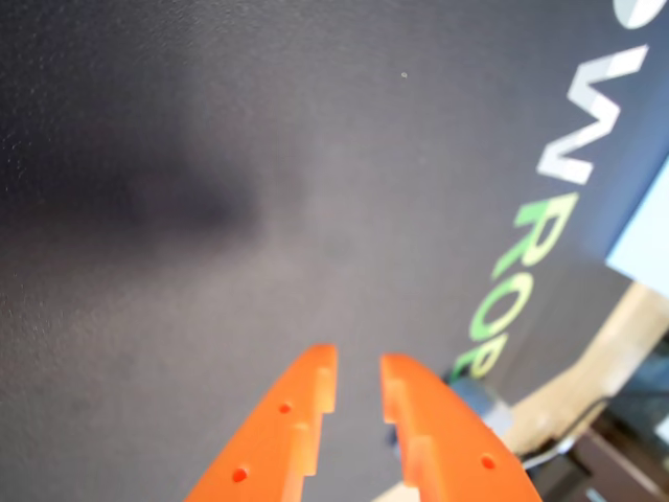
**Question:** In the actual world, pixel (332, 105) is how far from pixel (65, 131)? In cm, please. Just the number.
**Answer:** 12.7

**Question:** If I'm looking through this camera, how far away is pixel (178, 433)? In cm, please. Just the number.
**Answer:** 20.6

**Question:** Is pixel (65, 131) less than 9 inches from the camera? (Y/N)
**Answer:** Y

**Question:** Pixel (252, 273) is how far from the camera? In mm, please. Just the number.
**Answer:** 173

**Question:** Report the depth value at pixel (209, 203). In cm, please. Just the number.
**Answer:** 14.4

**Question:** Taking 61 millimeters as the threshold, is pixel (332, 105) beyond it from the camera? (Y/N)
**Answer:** Y

